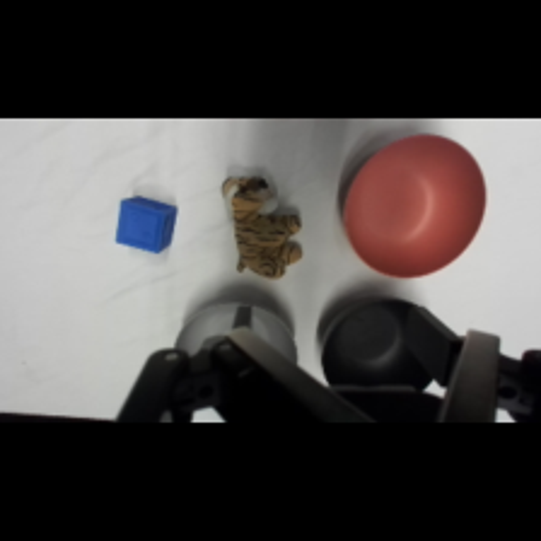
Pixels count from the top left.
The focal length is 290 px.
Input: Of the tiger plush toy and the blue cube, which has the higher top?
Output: the tiger plush toy
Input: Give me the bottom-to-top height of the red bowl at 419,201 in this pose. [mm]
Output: 56 millimetres
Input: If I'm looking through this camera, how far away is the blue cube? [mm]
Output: 372 millimetres
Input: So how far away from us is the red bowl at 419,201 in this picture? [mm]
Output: 414 millimetres
